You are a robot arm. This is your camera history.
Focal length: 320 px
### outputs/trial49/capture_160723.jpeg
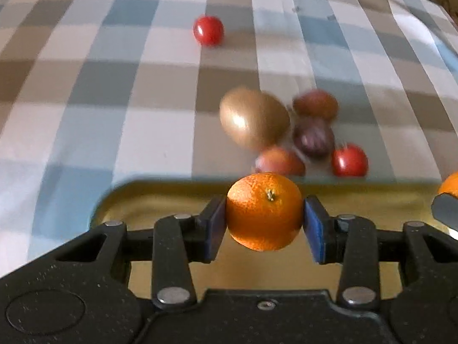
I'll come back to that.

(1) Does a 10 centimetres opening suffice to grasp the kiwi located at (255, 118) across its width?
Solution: yep
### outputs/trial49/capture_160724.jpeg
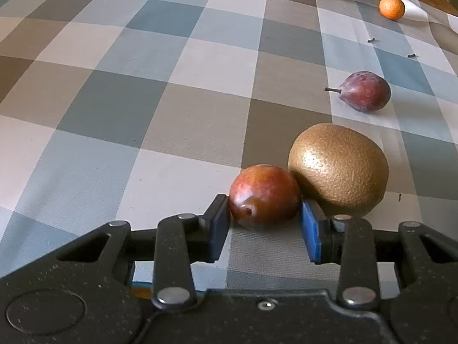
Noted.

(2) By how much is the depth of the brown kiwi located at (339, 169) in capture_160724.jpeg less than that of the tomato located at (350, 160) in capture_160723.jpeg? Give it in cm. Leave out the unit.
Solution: 10.2
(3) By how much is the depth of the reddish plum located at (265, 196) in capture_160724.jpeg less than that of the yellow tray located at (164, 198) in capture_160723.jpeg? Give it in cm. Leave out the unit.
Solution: 7.9
